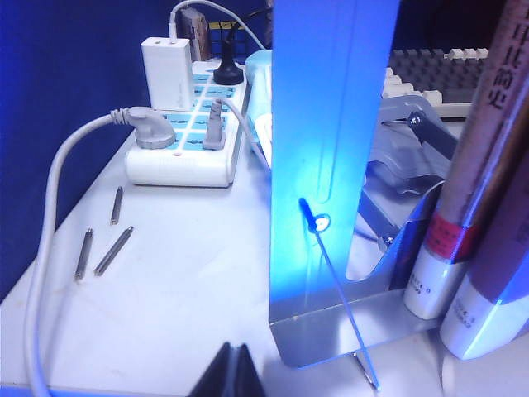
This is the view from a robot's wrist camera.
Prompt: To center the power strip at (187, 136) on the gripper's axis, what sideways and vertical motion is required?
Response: Left 7.9 centimeters, down 4.9 centimeters

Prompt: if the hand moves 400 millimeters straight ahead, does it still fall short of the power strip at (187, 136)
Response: No

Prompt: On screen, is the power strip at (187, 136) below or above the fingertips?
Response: Above

